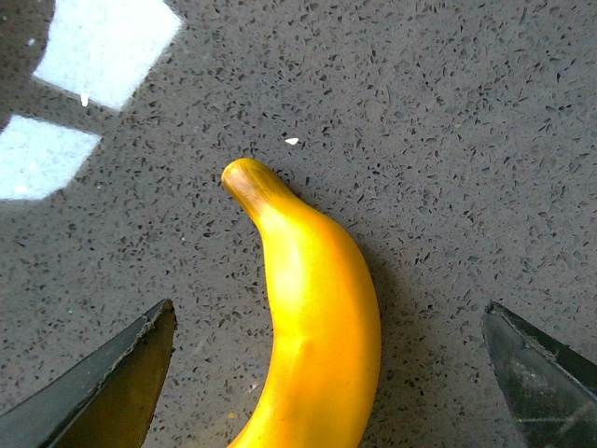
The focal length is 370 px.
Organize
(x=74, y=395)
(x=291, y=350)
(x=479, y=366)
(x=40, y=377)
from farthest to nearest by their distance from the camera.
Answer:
(x=40, y=377) → (x=479, y=366) → (x=291, y=350) → (x=74, y=395)

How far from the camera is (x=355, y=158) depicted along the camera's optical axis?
14.3 centimetres

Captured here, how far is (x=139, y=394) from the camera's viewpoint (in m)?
0.08

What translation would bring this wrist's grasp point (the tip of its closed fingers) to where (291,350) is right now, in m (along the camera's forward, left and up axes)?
(0.017, 0.010, -0.016)

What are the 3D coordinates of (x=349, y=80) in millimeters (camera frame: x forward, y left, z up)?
(142, -19, 56)

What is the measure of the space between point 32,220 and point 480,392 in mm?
201

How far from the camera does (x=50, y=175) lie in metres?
0.16

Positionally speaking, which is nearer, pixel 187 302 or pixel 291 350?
pixel 291 350

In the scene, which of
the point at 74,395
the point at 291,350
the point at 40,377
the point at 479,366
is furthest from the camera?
the point at 40,377

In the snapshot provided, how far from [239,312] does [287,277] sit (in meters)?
0.04

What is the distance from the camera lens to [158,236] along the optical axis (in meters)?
0.16

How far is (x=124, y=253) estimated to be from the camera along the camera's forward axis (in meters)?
0.16

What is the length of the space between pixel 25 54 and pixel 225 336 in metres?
0.15

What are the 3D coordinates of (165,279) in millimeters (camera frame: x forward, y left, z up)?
(156, 56, -22)

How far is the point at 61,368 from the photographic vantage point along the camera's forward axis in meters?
0.16

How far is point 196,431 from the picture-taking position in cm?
15.8

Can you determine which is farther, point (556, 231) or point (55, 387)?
point (556, 231)

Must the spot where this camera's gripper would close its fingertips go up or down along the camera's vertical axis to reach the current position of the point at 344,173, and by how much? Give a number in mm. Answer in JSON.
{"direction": "up", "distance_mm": 44}

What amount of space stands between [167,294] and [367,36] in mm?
131

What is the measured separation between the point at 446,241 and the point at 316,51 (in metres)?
0.09

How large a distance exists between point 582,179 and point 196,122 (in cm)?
14.8

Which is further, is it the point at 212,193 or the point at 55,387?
the point at 212,193

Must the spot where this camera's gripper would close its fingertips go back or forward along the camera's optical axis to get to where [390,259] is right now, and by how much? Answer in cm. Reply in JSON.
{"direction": "forward", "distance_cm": 4.3}

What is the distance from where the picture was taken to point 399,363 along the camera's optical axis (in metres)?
0.15

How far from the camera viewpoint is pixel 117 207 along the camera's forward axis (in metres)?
0.16

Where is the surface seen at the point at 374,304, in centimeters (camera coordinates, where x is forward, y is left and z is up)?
(12.1, -2.5, -2.5)

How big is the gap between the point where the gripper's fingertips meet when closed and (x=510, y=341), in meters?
0.04
